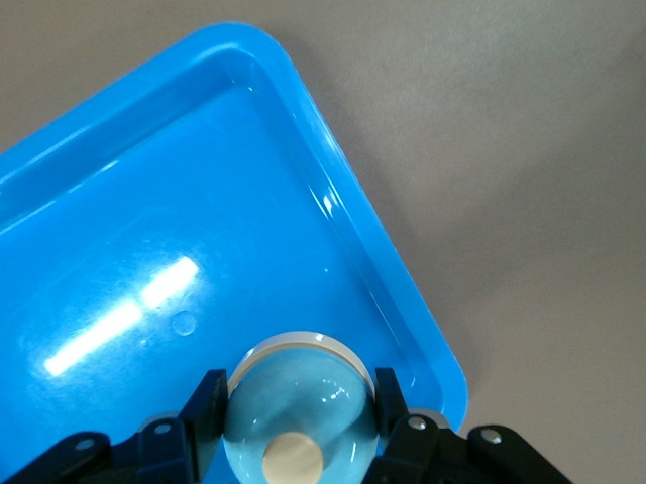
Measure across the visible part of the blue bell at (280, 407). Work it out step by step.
Actual span: about 5.2 cm
Edge pixels: (227, 407), (373, 407)
Span in pixels = 373 - 227 = 146 px
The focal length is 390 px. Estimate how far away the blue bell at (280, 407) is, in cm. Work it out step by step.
Depth = focal length * actual span / span in pixels = 390 * 5.2 / 146 = 13.9 cm
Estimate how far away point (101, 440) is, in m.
0.105
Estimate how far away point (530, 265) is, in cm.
23.4
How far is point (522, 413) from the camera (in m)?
0.245
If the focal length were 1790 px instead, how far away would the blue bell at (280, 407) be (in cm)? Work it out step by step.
Depth = focal length * actual span / span in pixels = 1790 * 5.2 / 146 = 63.8 cm
